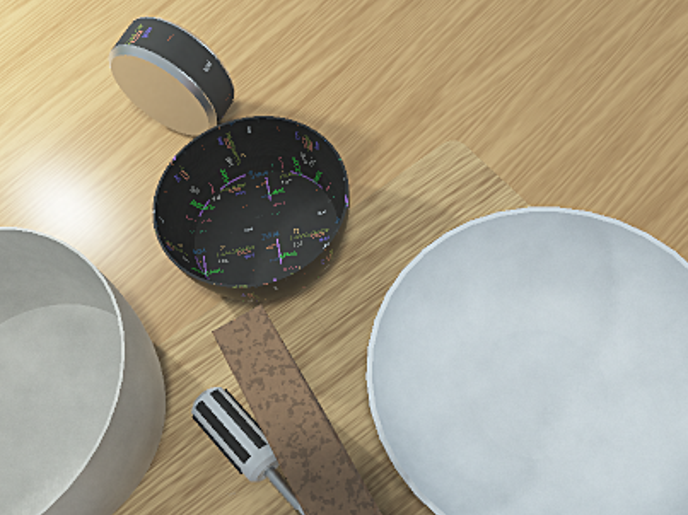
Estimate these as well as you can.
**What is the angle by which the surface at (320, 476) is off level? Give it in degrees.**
0°

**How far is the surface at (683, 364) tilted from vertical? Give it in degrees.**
47°

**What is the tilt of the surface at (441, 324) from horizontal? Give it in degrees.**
34°

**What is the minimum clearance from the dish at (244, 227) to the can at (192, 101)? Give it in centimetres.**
2 centimetres

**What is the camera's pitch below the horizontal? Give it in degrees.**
61°

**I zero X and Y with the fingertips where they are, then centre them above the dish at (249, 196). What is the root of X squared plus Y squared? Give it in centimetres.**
23 centimetres

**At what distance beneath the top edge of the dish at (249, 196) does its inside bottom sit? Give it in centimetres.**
4 centimetres

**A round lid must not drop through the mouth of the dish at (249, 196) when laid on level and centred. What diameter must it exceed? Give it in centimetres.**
12 centimetres

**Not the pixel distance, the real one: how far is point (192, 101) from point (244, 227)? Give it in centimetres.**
9 centimetres

